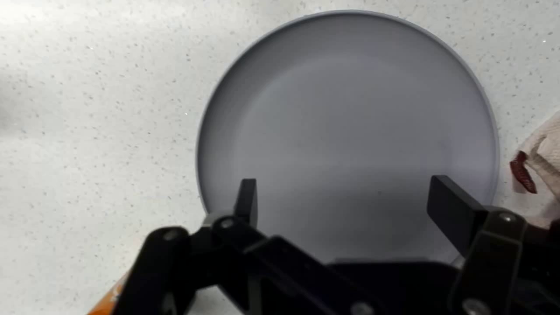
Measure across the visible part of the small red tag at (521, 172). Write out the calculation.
Actual size ≈ 3.4 cm
Edge pixels: (516, 155), (527, 190)
Apparent size = sqrt((527 - 516)^2 + (190 - 155)^2) = 37 px
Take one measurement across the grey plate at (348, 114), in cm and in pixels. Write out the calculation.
Actual size ≈ 26.4 cm
Edge pixels: (199, 135), (496, 136)
Apparent size = sqrt((496 - 199)^2 + (136 - 135)^2) = 297 px
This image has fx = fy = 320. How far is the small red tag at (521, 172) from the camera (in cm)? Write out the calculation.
Distance from the camera = focal length * actual size / apparent size = 320 * 3.4 / 37 = 29.4 cm
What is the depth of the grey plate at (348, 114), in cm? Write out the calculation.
Distance from the camera = focal length * actual size / apparent size = 320 * 26.4 / 297 = 28.4 cm
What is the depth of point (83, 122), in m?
0.30
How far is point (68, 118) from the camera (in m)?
0.30
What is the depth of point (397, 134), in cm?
28.9
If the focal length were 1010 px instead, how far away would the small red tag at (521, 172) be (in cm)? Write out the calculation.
Distance from the camera = focal length * actual size / apparent size = 1010 * 3.4 / 37 = 92.8 cm
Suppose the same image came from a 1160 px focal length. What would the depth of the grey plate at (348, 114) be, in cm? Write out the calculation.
Distance from the camera = focal length * actual size / apparent size = 1160 * 26.4 / 297 = 103.1 cm
